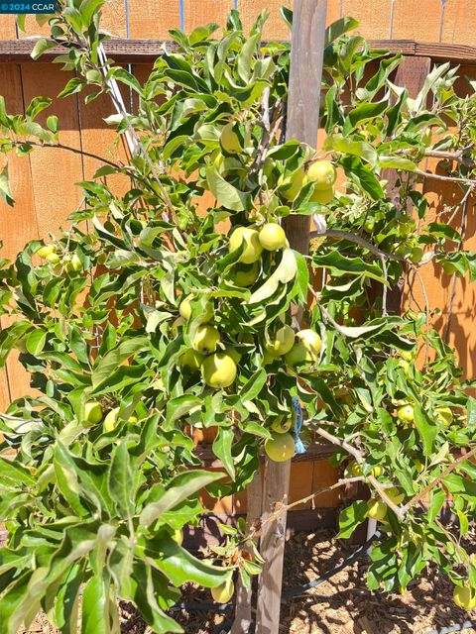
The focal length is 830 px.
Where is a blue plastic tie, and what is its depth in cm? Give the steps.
Pixel: (298, 427)
Opposite edges: (295, 396), (299, 453)
Apparent size = sqrt((299 - 295)^2 + (453 - 396)^2) = 57 px
Real size: about 10.3 cm
Depth = focal length * real size / apparent size = 830 * 10.3 / 57 = 150.0 cm
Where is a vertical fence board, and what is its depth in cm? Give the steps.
Pixel: (54, 160)
Opposite edges: (50, 65), (58, 228)
Apparent size = sqrt((58 - 50)^2 + (228 - 65)^2) = 163 px
Real size: about 40.1 cm
Depth = focal length * real size / apparent size = 830 * 40.1 / 163 = 204.2 cm
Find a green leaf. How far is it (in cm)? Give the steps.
Pixel: (179, 562)
Opposite edges: (137, 543), (224, 581)
Apparent size = sqrt((224 - 137)^2 + (581 - 543)^2) = 95 px
Real size: about 12.3 cm
Depth = focal length * real size / apparent size = 830 * 12.3 / 95 = 107.5 cm
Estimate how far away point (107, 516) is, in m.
1.086
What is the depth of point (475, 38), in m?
2.078
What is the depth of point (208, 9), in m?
1.986
